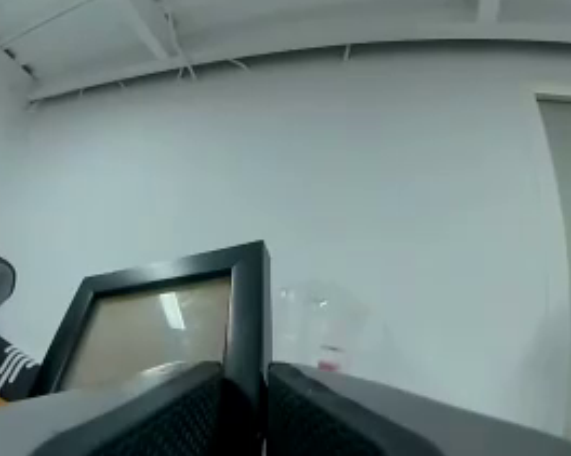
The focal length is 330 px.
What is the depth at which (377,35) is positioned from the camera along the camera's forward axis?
1588 mm

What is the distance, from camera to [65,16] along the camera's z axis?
185.2 centimetres

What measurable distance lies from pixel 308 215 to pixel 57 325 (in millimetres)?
1563

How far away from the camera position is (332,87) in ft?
5.63

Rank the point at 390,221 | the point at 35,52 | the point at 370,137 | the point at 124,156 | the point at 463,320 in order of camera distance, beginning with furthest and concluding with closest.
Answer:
the point at 35,52 > the point at 124,156 > the point at 370,137 > the point at 390,221 > the point at 463,320

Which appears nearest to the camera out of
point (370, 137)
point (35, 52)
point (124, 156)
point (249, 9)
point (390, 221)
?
point (390, 221)

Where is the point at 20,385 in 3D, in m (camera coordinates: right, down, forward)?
(-1.420, 0.908, 1.368)

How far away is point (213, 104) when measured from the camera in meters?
1.93

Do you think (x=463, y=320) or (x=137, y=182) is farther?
(x=137, y=182)

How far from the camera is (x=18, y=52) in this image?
88.63 inches

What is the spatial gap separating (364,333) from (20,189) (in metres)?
2.88

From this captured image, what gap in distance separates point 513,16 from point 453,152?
836 mm

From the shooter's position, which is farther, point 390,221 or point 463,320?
point 390,221

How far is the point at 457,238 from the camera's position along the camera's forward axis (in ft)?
4.06

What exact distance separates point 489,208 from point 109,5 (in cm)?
256.2

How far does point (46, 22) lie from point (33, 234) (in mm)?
1723

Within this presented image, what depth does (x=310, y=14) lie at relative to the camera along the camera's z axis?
1.72 meters

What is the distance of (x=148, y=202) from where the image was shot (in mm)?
1758

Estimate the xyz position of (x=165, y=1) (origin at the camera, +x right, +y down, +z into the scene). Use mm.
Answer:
(-744, -1465, 1724)

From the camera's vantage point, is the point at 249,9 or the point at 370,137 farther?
the point at 249,9

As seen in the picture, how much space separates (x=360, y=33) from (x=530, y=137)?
1006 mm

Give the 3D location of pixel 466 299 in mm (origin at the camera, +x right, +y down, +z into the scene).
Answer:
(669, 267, 1146)

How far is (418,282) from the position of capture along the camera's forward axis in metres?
1.22
